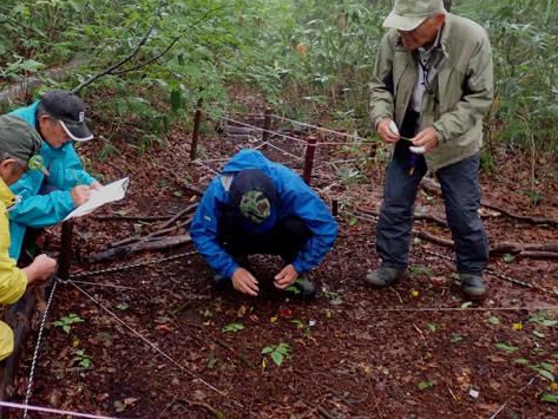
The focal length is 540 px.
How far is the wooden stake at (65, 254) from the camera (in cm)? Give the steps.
Edge pixels: (69, 220), (62, 280)
Real span ≈ 38.5 cm
Apparent span = √((69 - 62)² + (280 - 220)²) = 60 px
Depth = focal length · real span / apparent span = 540 · 38.5 / 60 = 346.5 cm
